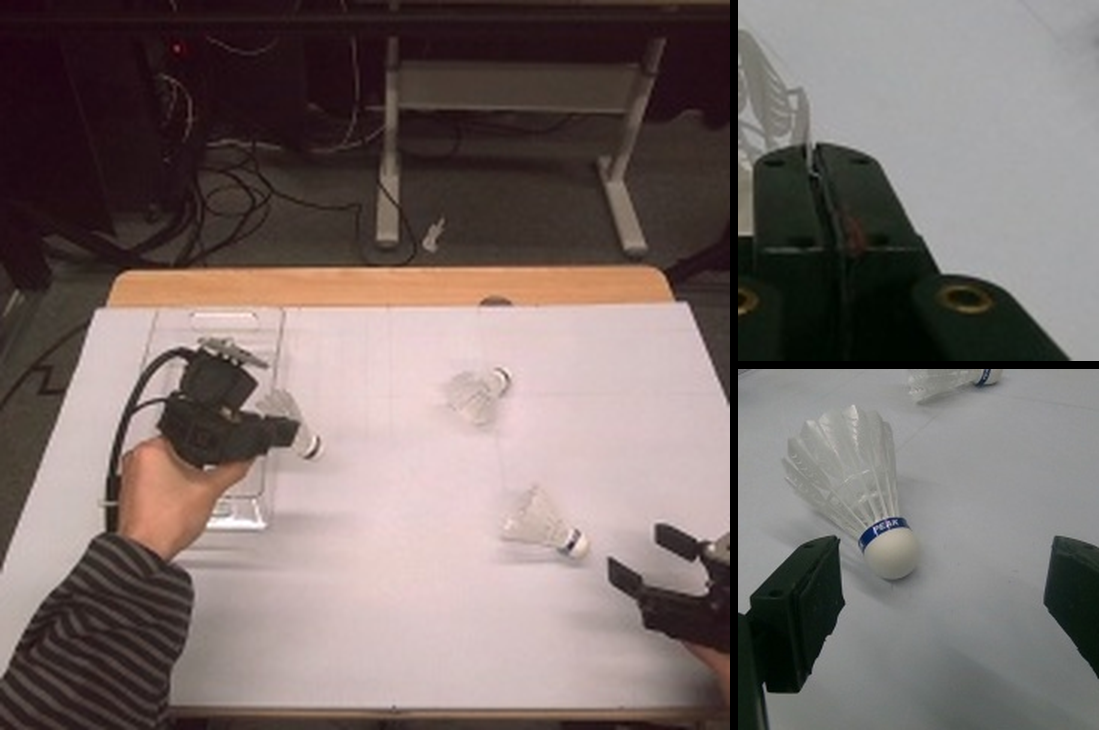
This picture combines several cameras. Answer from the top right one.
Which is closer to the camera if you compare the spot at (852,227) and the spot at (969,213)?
spot at (852,227)
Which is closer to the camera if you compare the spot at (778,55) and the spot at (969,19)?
spot at (778,55)
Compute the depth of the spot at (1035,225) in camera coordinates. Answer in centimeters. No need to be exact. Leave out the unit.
28
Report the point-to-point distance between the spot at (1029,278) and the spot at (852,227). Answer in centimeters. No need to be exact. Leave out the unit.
19
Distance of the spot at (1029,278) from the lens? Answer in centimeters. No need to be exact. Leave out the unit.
27
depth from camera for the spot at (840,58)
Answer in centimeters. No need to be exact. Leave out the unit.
28
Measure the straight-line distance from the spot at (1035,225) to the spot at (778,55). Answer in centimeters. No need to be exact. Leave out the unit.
13
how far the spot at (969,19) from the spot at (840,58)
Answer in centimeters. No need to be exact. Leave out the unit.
7
